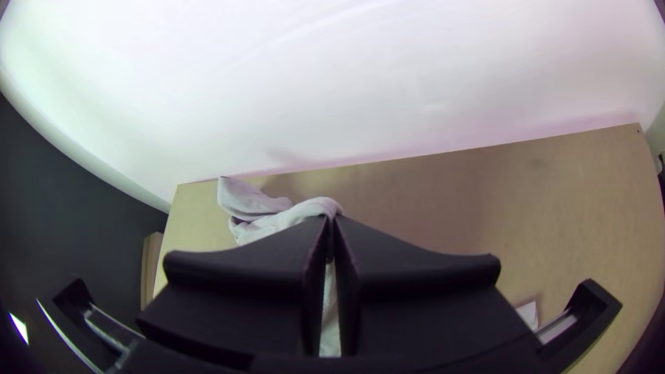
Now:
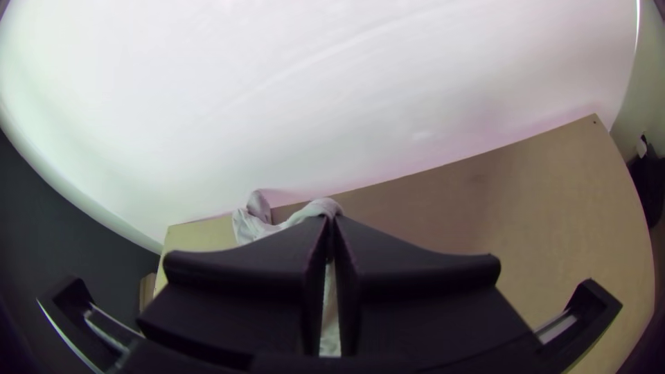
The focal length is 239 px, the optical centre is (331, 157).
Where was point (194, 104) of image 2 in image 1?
[229, 37]
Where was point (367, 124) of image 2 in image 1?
[444, 83]
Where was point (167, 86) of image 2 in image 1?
[193, 13]
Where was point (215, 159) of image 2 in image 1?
[244, 109]
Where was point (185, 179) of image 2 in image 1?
[203, 132]
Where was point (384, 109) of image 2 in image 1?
[466, 69]
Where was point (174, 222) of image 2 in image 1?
[185, 181]
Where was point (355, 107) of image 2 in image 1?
[437, 61]
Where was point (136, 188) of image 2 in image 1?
[143, 143]
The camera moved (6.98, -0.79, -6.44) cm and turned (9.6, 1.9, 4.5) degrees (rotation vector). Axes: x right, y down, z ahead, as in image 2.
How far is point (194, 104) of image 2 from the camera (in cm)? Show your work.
Match in image 1: (229, 37)
Lens distortion: too large to triangulate
Depth by eye: about 30.4 cm
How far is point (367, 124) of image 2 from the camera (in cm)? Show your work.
Match in image 1: (444, 83)
Lens distortion: too large to triangulate
Depth by eye: about 33.4 cm
